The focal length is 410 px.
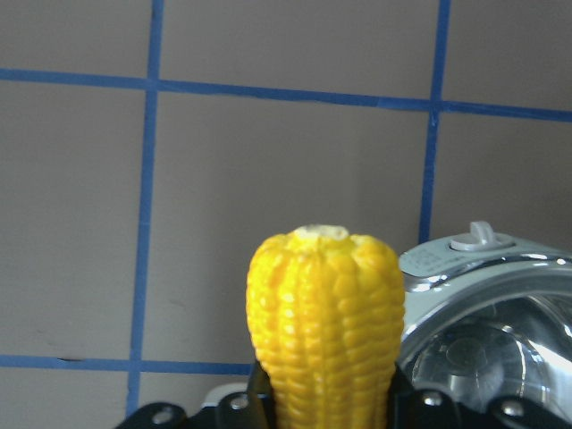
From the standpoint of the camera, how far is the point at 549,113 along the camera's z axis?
1.206ft

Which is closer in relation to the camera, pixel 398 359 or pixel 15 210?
pixel 398 359

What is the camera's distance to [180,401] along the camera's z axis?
35.1 cm

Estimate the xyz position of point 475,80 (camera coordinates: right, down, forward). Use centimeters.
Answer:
(16.3, -11.7, 36.3)

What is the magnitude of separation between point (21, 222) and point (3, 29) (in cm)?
15.9

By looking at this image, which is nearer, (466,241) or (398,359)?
(398,359)

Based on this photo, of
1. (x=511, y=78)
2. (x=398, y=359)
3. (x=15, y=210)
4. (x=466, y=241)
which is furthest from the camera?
(x=511, y=78)

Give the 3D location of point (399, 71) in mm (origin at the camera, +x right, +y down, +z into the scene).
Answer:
(95, -123, 358)

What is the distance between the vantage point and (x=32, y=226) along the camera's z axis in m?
0.340

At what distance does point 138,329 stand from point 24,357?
0.096 meters

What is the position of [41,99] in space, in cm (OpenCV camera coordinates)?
(-20.4, -9.4, 33.9)

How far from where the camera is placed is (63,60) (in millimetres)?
340

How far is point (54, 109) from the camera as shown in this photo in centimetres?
34.0

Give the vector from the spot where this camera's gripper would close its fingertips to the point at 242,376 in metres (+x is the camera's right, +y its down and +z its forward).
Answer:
(-0.052, 0.081, 0.194)

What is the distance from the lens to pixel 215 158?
0.349 metres

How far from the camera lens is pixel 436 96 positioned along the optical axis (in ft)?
1.184

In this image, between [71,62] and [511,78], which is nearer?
[71,62]

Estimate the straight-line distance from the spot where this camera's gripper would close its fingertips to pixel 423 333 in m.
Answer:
0.108

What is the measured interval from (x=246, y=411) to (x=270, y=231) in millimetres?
248

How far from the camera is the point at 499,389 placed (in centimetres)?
33.0

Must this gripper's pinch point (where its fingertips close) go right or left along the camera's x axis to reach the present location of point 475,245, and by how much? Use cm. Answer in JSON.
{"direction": "right", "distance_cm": 11.4}

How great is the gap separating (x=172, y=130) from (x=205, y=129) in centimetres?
2.7

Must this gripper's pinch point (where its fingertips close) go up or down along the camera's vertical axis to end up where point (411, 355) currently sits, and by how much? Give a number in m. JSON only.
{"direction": "down", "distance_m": 0.026}

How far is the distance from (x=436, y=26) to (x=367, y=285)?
32.1cm

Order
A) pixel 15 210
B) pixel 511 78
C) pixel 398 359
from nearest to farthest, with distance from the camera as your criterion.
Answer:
pixel 398 359, pixel 15 210, pixel 511 78

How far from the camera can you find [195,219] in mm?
349

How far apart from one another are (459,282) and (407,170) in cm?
13.5
